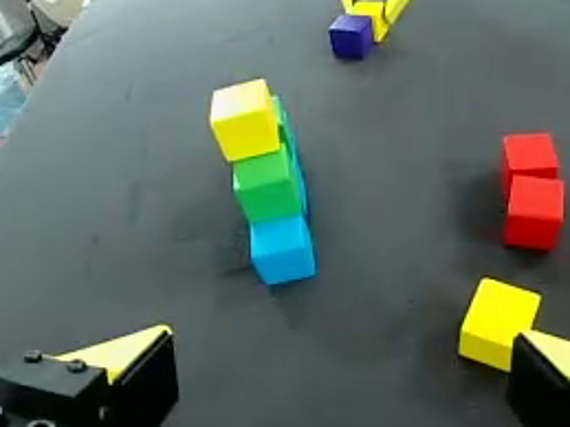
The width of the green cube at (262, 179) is 3.4 cm.
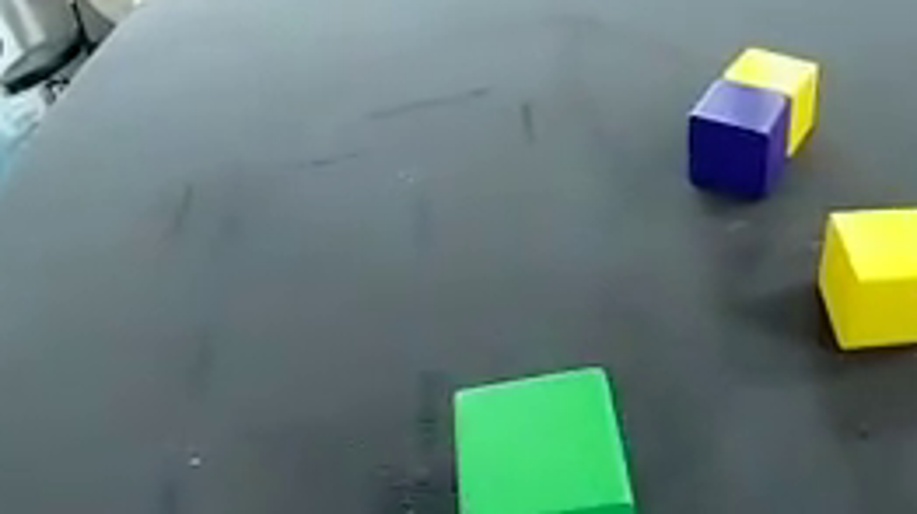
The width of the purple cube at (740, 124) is 3.4 cm.
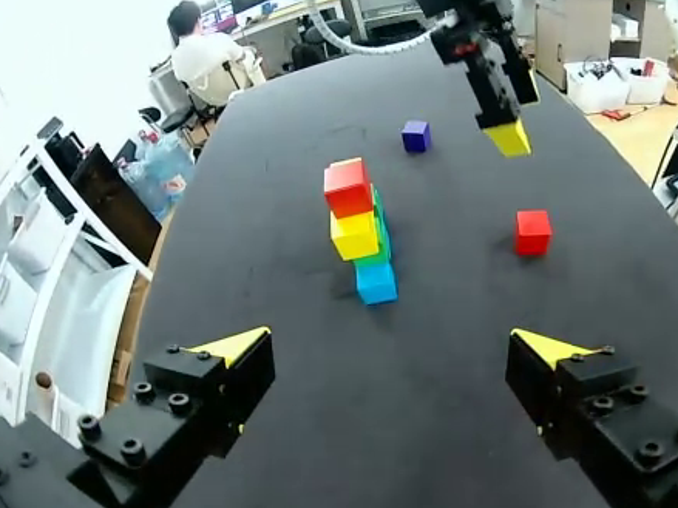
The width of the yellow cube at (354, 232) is 3.5 cm.
